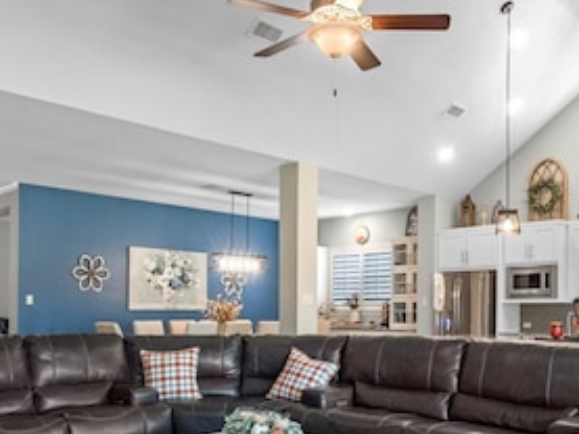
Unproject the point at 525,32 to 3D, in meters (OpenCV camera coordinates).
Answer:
(2.50, -1.91, 6.82)

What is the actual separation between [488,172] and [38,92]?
6.24 m

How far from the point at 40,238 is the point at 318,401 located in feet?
18.5

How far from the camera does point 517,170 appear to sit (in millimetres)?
8953

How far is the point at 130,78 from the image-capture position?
573 centimetres

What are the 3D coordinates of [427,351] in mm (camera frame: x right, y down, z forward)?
(1030, 1010, 4531)

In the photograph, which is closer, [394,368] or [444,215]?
[394,368]

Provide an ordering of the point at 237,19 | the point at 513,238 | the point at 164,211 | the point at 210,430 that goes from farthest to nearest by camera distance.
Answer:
1. the point at 164,211
2. the point at 513,238
3. the point at 237,19
4. the point at 210,430

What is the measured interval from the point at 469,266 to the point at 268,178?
307 centimetres

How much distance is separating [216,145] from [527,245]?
434 centimetres

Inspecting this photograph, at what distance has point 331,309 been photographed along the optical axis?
439 inches

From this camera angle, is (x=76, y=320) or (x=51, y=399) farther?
(x=76, y=320)

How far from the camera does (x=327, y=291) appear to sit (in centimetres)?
1147

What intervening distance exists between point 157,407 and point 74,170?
13.7 feet

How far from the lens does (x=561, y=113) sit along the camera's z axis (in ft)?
28.3

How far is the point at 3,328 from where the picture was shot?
9.44 metres

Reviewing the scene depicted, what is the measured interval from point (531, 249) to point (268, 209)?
14.3 feet

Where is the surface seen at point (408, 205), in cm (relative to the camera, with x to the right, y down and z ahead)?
(193, -14, 1011)

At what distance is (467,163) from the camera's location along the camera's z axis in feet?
28.8

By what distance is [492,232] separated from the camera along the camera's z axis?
857 cm

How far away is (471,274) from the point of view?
28.7 ft

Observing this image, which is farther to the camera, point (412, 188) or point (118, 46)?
point (412, 188)

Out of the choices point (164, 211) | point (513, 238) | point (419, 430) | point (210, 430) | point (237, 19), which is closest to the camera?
point (419, 430)
